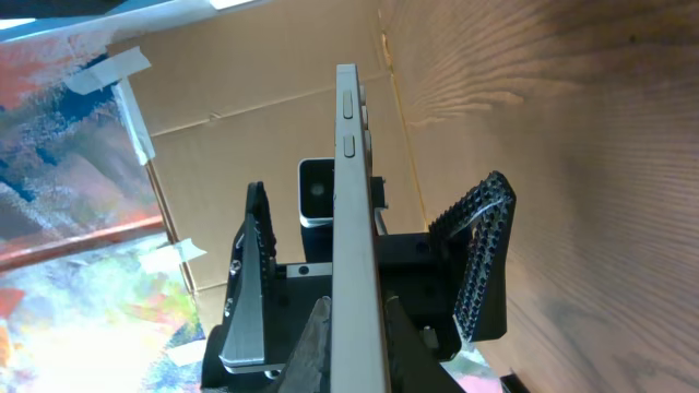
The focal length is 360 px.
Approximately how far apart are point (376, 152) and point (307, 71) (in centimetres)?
23.6

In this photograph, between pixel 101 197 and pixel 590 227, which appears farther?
pixel 101 197

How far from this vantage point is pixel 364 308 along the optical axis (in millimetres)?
71

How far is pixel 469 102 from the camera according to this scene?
423 mm

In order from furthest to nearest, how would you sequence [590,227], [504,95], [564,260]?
[504,95], [564,260], [590,227]

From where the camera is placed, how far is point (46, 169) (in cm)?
80.5

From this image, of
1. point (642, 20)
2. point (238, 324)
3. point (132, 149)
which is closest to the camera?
point (238, 324)

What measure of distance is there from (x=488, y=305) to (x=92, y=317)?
1030 millimetres

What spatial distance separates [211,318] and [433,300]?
817 mm

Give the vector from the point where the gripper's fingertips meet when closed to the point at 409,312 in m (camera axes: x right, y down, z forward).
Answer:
(0.034, 0.028, 0.095)

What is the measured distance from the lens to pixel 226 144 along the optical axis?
0.80 meters

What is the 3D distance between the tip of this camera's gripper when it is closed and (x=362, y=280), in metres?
0.03

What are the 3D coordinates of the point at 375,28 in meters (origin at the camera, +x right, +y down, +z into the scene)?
(0.063, -0.364, 0.775)

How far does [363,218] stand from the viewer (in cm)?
8.9

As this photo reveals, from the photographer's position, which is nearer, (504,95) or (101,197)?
(504,95)

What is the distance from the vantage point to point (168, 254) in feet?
2.77

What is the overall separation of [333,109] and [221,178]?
30.4 cm

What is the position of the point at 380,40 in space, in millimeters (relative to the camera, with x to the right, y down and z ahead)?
(76, -339, 779)

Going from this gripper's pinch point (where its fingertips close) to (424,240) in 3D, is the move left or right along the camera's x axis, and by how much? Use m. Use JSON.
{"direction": "right", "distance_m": 0.045}

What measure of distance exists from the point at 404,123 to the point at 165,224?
605 mm

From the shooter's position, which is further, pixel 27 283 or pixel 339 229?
pixel 27 283

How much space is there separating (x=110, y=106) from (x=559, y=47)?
871mm

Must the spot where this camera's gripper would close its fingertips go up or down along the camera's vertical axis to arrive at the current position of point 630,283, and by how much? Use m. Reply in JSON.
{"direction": "down", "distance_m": 0.025}

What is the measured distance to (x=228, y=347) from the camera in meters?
0.15

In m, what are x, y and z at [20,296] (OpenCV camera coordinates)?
(-0.788, 0.246, 0.850)

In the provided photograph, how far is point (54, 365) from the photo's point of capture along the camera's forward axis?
887 mm

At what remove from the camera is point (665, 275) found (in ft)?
0.68
